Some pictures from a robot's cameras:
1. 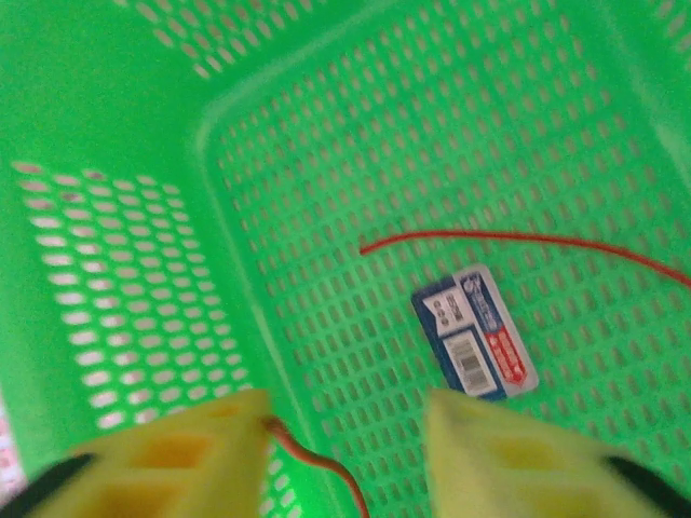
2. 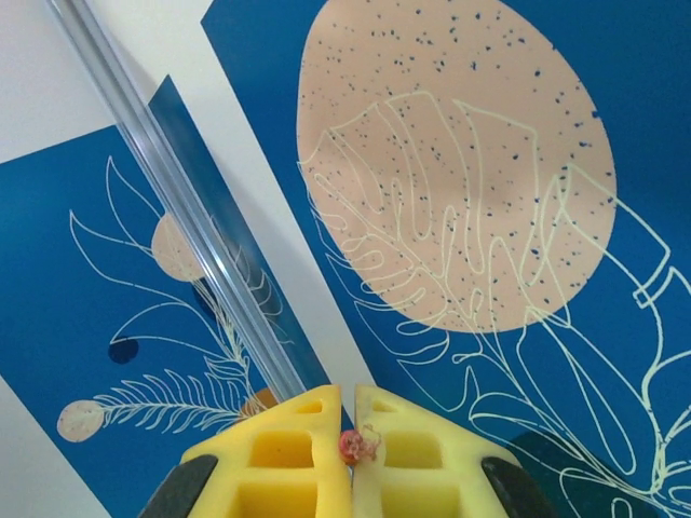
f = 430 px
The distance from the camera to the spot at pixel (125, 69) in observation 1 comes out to 174 mm.
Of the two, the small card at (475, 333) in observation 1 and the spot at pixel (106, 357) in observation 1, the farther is the small card at (475, 333) in observation 1.
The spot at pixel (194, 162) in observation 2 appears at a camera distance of 520 mm.
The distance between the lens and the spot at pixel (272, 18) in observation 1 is 186 mm.
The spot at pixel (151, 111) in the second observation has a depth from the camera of 540 mm.
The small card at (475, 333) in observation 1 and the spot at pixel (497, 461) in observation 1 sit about 116 mm from each other.
